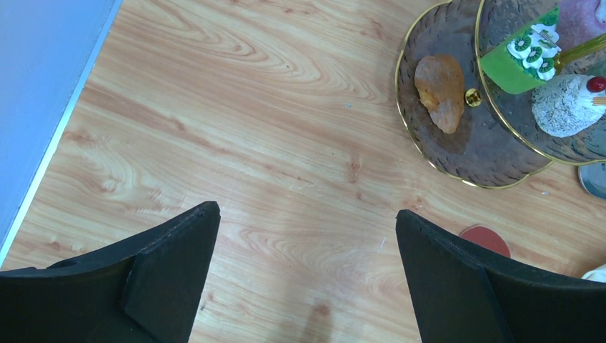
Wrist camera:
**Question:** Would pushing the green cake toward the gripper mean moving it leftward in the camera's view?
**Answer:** yes

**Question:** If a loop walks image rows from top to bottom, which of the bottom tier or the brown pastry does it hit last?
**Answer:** the bottom tier

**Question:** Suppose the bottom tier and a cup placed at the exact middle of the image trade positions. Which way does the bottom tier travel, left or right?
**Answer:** left

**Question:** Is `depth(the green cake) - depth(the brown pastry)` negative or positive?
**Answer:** negative

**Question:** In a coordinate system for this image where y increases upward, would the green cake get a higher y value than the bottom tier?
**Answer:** yes

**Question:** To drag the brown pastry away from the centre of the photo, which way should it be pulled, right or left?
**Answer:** right

